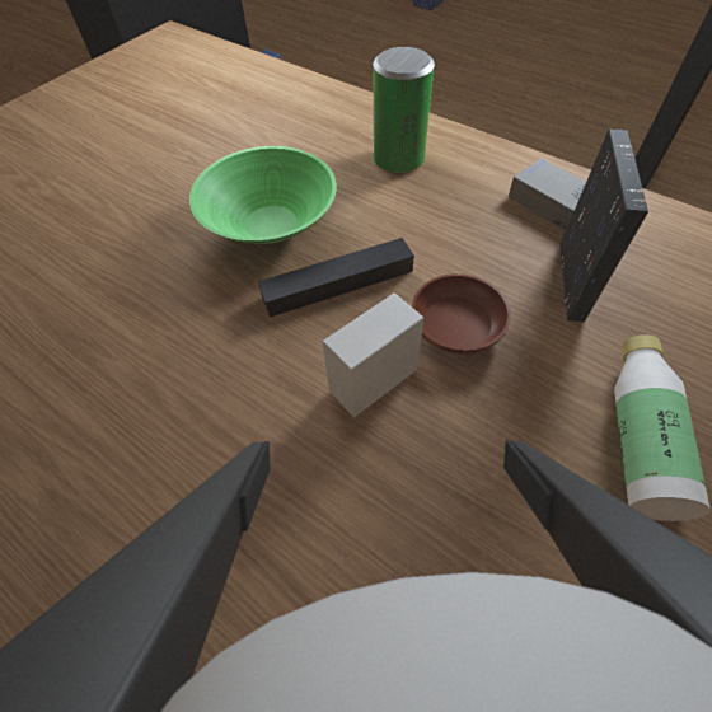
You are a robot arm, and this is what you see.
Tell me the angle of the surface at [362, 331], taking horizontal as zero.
0 deg
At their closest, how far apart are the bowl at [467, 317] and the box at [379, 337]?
19 millimeters
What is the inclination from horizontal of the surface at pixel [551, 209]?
90 deg
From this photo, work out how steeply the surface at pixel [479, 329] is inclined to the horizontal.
0 deg
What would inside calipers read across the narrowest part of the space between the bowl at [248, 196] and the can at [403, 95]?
81 millimeters
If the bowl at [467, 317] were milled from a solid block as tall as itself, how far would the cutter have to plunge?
19 millimeters
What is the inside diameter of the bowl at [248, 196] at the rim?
150 millimeters
